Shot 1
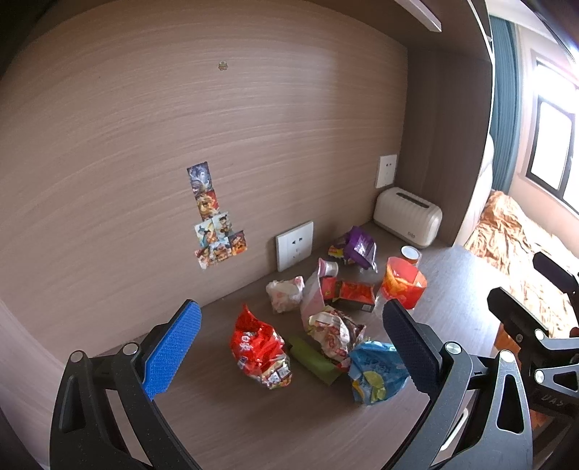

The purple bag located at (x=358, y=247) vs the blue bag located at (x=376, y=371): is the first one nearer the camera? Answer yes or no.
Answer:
No.
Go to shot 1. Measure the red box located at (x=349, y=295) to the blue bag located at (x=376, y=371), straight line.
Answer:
0.145m.
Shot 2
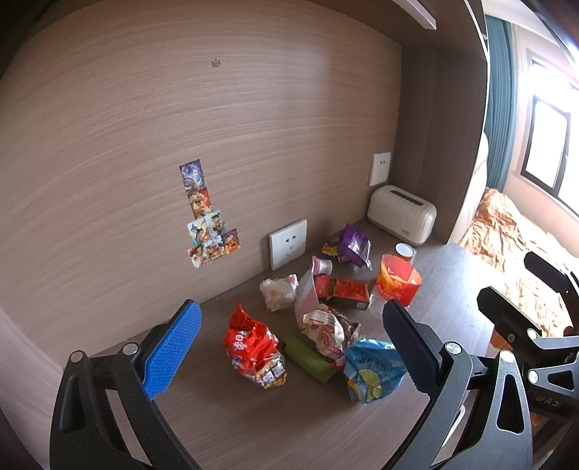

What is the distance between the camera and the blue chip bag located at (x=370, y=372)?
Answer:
0.217m.
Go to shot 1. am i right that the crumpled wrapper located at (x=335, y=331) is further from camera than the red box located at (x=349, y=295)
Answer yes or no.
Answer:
No.
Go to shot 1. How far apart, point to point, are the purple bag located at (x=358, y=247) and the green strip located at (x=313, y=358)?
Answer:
0.230m.
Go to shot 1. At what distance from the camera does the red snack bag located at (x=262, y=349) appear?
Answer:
0.265m.
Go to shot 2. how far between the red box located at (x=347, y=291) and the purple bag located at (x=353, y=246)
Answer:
0.104m.
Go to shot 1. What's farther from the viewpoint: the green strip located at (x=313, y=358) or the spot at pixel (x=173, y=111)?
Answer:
The green strip located at (x=313, y=358).
